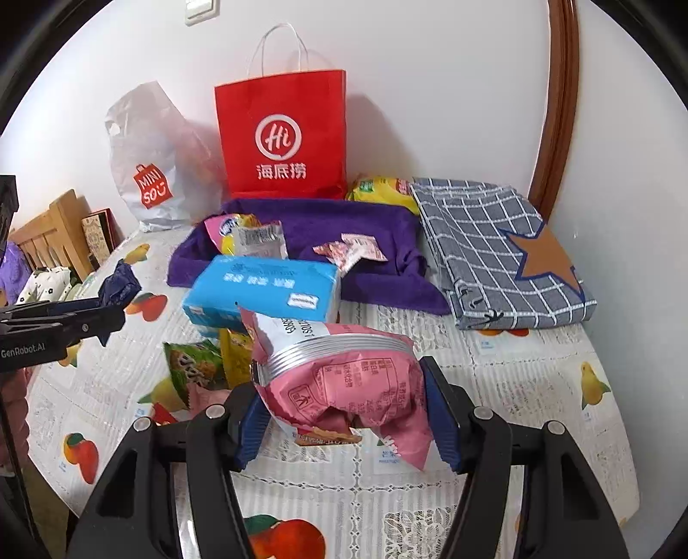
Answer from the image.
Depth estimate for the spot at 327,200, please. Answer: Approx. 45.4 centimetres.
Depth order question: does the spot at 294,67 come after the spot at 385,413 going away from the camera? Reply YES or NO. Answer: YES.
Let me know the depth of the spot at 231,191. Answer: Approx. 46.4 centimetres.
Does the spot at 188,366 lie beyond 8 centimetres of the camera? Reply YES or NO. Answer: YES.
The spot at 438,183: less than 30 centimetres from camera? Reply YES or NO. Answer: NO.
